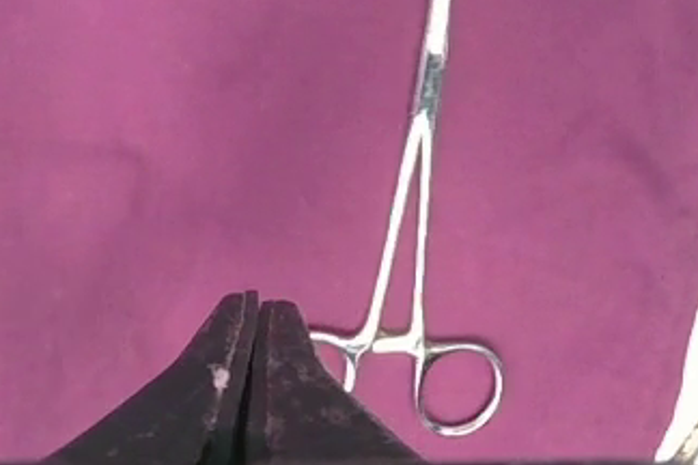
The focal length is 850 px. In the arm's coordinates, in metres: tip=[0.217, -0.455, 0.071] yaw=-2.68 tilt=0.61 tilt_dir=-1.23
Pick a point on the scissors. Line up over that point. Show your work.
Scissors: at (369, 341)
Spot straight below the gripper: (250, 229)
Gap right in the image ≈ 0.028 m
Gap up in the image ≈ -0.031 m
Image right, in the arm's axes = (cos(yaw), sin(yaw)) = (cos(-2.68), sin(-2.68)) = (-0.895, -0.445)
Image up, in the arm's axes = (-sin(yaw), cos(yaw)) = (0.445, -0.895)
Move = gap right × image right + gap up × image up = 0.028 × (-0.895, -0.445) + (-0.031) × (0.445, -0.895) = (-0.039, 0.015) m
New position = tip + move = (0.217, -0.455) + (-0.039, 0.015) = (0.178, -0.440) m
Length of the move = √((-0.039)² + 0.015²) = 0.042 m
Lined up already (within 0.02 m)? 0.042 ≥ 0.02, so no
